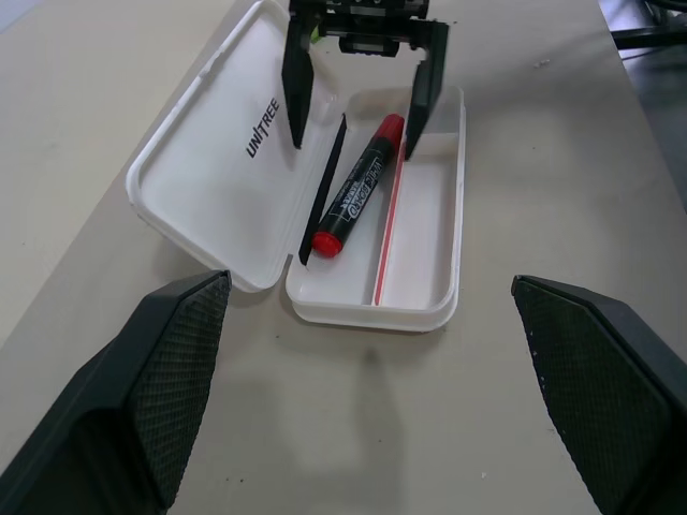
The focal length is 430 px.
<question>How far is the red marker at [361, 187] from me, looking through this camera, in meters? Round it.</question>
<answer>Roughly 0.25 m</answer>
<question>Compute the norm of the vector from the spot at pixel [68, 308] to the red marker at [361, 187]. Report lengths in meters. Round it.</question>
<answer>Roughly 0.20 m</answer>
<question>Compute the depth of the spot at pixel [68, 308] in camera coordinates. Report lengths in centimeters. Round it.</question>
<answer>Roughly 27 cm</answer>
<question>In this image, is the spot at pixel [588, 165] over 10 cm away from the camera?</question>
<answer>Yes</answer>
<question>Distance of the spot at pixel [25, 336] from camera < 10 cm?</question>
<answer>No</answer>
